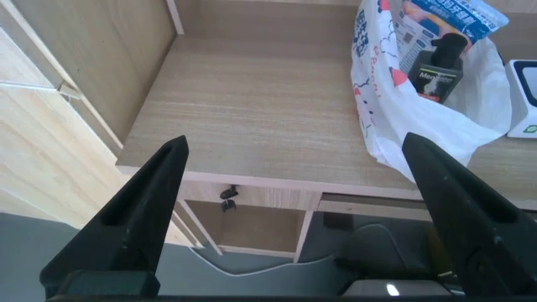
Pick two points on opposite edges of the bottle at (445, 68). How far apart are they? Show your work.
Real size ≈ 6.3 cm
Opposite edges: (422, 51), (459, 79)
Size in pixels = √((459 - 422)² + (79 - 51)²) = 46 px
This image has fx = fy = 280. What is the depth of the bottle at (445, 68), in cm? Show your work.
Depth = focal length · real size / size in pixels = 280 · 6.3 / 46 = 38.3 cm
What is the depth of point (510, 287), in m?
0.072
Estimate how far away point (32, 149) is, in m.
0.500
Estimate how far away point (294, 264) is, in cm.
99.1
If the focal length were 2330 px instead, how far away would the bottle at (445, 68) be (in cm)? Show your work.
Depth = focal length · real size / size in pixels = 2330 · 6.3 / 46 = 319.1 cm
